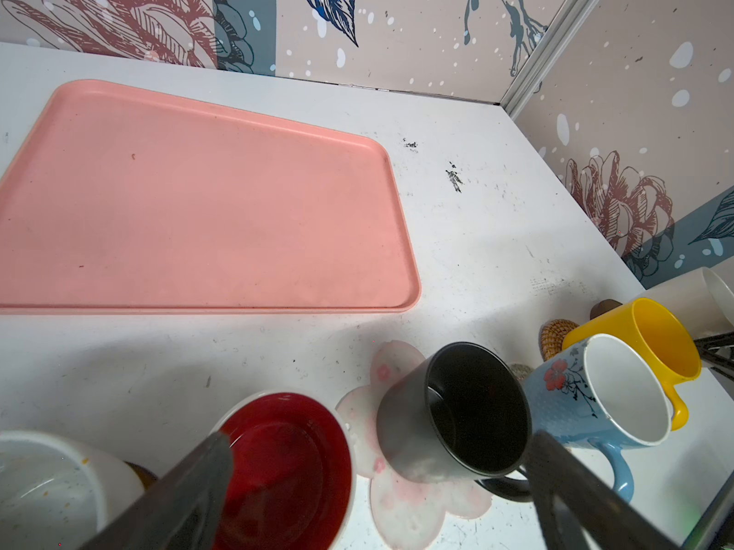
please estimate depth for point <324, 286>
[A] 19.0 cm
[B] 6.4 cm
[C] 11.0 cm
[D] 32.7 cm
[D]
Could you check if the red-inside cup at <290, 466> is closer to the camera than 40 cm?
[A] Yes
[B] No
[A]
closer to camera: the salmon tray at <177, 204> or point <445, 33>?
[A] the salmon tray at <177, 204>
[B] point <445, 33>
[A]
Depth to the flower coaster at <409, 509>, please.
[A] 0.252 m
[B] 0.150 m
[A]
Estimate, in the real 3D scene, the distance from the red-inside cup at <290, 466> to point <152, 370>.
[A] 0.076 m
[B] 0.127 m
[B]
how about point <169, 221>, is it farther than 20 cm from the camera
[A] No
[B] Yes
[B]
